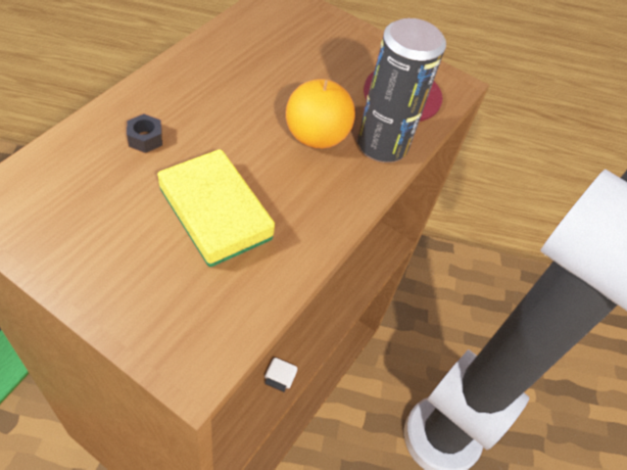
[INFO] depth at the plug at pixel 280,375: 77.5 cm
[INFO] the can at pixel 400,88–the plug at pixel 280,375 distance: 40.4 cm
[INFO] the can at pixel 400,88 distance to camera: 53.4 cm
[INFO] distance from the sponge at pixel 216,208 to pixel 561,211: 219.6 cm
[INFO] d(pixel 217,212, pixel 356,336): 69.5 cm
